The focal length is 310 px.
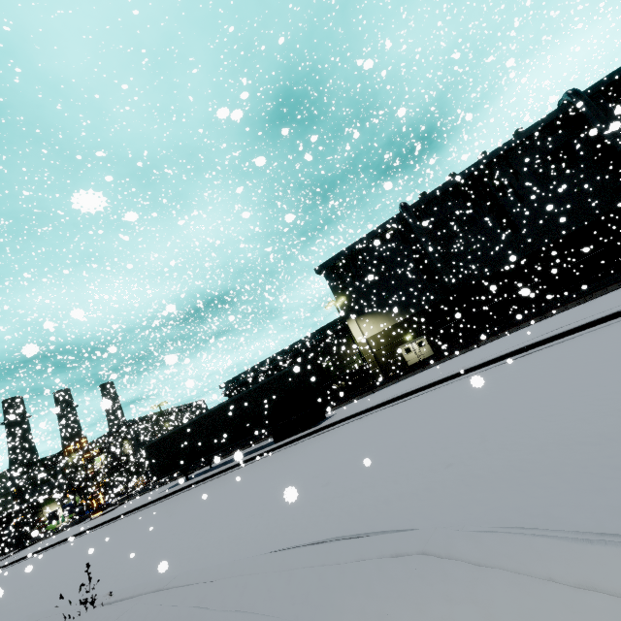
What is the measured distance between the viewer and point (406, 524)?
3.67 meters

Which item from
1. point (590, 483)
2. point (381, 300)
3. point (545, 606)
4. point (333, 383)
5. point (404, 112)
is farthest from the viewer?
point (381, 300)

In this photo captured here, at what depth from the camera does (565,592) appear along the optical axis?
169cm

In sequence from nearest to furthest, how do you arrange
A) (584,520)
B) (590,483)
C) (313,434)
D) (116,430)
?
(584,520), (590,483), (313,434), (116,430)

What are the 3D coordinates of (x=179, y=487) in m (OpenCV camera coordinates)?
(-8.20, 11.12, 19.50)

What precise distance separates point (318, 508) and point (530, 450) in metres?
3.54

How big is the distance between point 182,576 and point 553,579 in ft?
15.7

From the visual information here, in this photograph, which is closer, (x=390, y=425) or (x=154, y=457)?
(x=390, y=425)

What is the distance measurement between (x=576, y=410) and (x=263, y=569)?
15.6 feet

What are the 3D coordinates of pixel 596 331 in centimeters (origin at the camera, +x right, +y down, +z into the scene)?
(839, 61, 912)

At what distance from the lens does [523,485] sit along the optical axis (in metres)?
3.33

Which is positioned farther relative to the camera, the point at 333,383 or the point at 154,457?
the point at 333,383

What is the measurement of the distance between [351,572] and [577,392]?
485 cm

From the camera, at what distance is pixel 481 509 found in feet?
10.7

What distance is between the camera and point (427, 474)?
477cm

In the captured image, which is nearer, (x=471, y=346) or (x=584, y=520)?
(x=584, y=520)

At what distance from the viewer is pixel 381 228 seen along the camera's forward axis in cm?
3581

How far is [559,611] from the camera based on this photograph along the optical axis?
5.28 ft

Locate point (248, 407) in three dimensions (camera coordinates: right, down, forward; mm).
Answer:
(-3879, 6078, 19547)

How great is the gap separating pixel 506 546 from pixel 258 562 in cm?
291

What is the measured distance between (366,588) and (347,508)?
261 centimetres

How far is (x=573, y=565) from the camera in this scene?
1.80m

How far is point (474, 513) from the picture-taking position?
326cm
